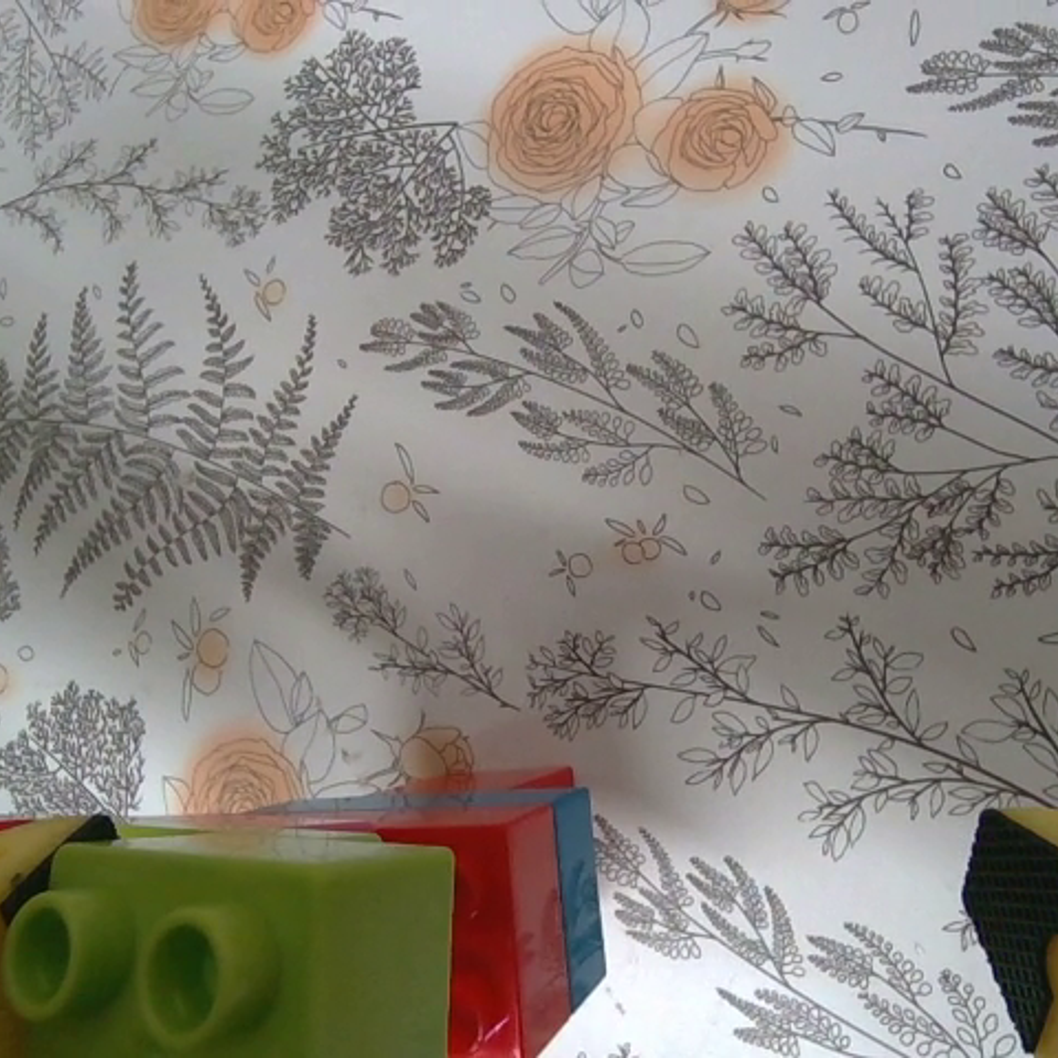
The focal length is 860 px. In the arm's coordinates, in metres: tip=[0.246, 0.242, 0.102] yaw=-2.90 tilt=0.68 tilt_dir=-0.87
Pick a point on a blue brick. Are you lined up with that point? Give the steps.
Blue brick: at (576, 882)
Spot straight below the gripper: (703, 763)
Offset right in the image ≈ -0.019 m
Offset up in the image ≈ -0.019 m
Image right, in the arm's axes = (cos(yaw), sin(yaw)) = (cos(-2.90), sin(-2.90)) = (-0.971, -0.239)
Image up, in the arm's axes = (-sin(yaw), cos(yaw)) = (0.239, -0.971)
Move = offset right × image right + offset up × image up = -0.019 × (-0.971, -0.239) + (-0.019) × (0.239, -0.971) = (0.014, 0.023) m
Target = tip + move = (0.246, 0.242) + (0.014, 0.023) = (0.260, 0.265) m
Length of the move = √(0.014² + 0.023²) = 0.027 m
Lined up (within 0.02 m)? 0.027 ≥ 0.02, so no
